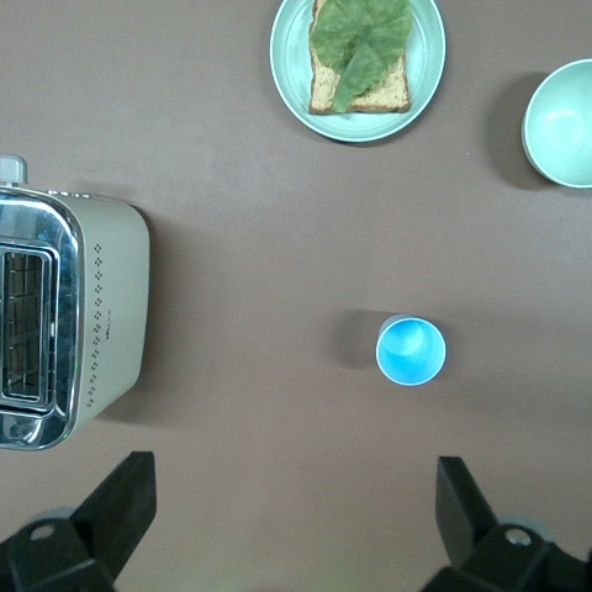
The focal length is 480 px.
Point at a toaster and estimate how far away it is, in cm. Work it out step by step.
Pixel: (64, 255)
Edges: (38, 191), (38, 448)
Apparent span = 448 - 191 = 257 px
Physical span ≈ 24.9 cm
Distance from the camera = focal length · physical span / apparent span = 480 · 24.9 / 257 = 46.5 cm
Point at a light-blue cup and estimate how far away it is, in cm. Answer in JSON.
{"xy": [412, 348], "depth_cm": 60.8}
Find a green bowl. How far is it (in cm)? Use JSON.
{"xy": [587, 122], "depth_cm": 55.5}
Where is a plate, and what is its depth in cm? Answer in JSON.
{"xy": [426, 49], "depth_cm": 55.2}
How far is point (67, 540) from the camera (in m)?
0.102
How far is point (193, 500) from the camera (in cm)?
66.0
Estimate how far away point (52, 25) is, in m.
0.569
